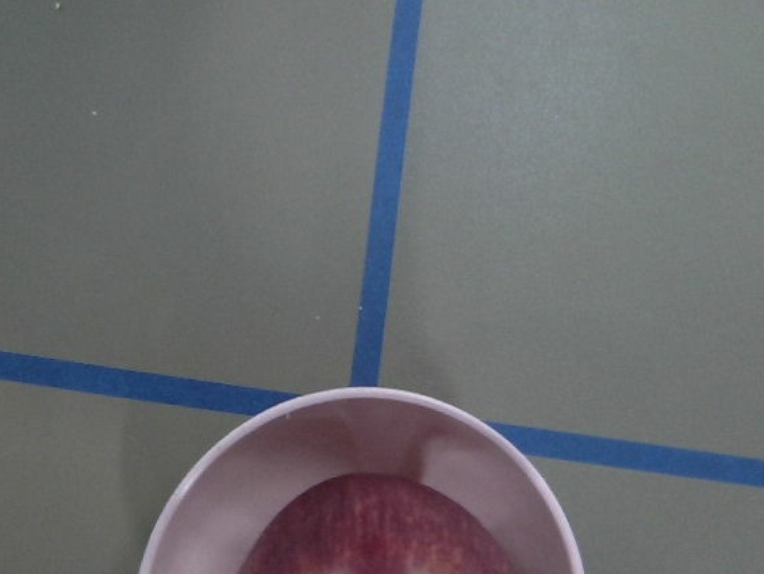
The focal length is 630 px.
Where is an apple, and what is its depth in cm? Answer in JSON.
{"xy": [372, 547], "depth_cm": 15.5}
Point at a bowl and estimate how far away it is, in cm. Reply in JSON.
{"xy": [311, 439], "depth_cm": 19.8}
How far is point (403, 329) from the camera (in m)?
0.23
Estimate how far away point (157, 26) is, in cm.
23.3
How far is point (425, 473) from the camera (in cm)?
19.9
